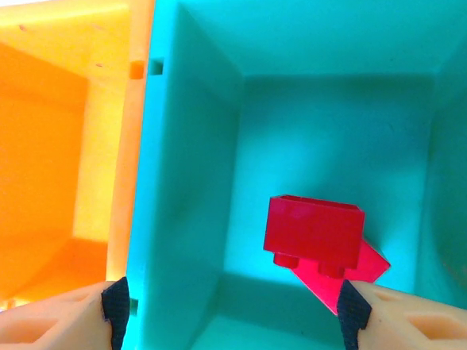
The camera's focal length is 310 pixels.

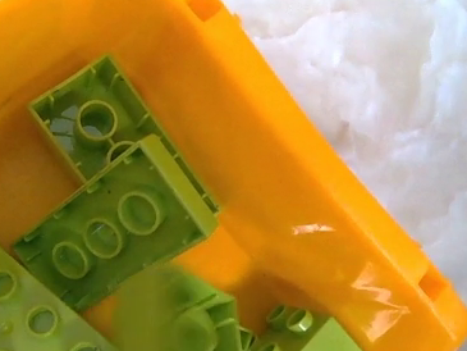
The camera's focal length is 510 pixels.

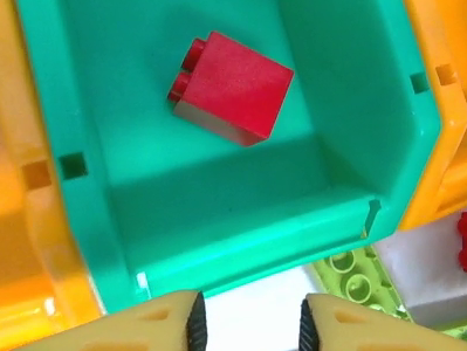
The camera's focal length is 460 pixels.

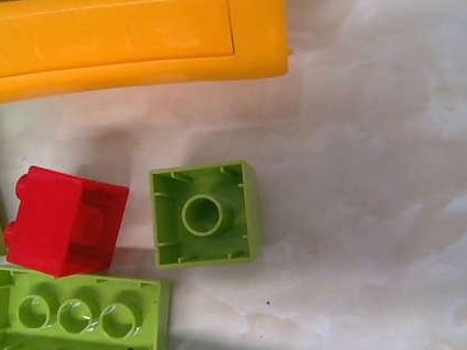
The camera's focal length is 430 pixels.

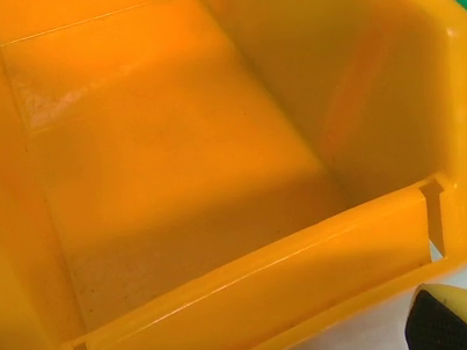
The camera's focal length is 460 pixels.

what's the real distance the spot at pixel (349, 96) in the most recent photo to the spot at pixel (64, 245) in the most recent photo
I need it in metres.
0.105 m or so.

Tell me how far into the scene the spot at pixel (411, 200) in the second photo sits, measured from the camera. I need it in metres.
It's about 0.227 m away.

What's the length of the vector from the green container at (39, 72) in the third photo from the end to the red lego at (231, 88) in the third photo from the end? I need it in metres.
approx 0.077 m

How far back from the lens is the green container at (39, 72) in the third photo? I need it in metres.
That's 0.124 m.

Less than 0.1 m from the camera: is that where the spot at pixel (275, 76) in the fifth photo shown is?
no

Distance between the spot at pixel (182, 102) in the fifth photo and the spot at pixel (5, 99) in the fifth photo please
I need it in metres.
Approximately 0.069 m.

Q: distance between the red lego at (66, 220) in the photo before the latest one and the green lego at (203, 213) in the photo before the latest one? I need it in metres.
Close to 0.042 m.

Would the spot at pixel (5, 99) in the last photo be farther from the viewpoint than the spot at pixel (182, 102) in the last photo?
no

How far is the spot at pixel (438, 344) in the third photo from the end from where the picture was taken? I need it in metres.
I'd estimate 0.070 m.

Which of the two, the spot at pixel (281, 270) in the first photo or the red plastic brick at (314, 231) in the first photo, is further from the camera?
Probably the spot at pixel (281, 270) in the first photo.

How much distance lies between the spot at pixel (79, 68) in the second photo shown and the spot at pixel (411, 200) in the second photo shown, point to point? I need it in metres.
My estimate is 0.149 m.

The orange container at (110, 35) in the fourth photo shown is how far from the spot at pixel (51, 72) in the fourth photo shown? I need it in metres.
0.023 m or so.

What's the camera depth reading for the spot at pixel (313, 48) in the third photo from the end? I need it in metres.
0.203 m or so.

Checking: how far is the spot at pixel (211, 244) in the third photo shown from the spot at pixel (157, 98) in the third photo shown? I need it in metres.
It's about 0.077 m.

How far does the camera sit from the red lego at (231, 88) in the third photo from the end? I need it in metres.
The red lego at (231, 88) in the third photo from the end sits about 0.181 m away.

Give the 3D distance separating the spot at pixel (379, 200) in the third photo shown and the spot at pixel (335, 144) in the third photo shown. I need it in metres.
I'd say 0.040 m.

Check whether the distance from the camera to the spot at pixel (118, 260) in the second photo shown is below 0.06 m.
no

